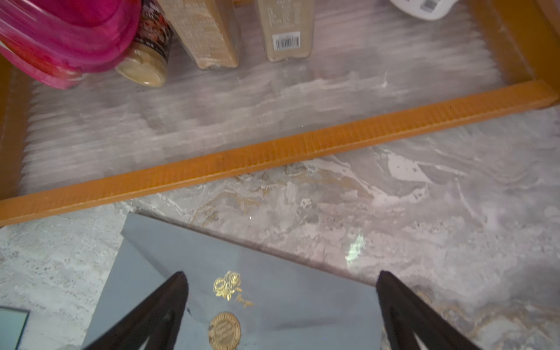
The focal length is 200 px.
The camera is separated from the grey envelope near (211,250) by 6 in.
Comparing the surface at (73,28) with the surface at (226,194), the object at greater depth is the surface at (226,194).
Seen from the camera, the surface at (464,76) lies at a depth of 7 in.
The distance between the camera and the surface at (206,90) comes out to 8 in.
